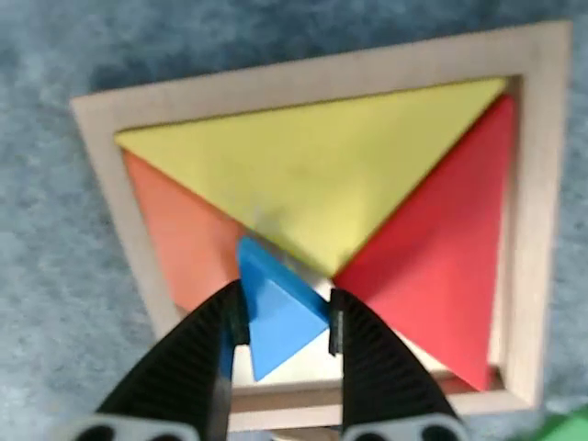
The point at (281, 162) lies at roughly 11 centimetres from the camera.
The point at (126, 16) lies at roughly 10 centimetres from the camera.
The point at (338, 287) lies at roughly 12 centimetres from the camera.
The point at (3, 243) lies at roughly 13 centimetres from the camera.
The point at (121, 303) lies at roughly 14 centimetres from the camera.
The point at (478, 265) lies at roughly 12 centimetres from the camera.
The point at (299, 104) lies at roughly 10 centimetres from the camera.
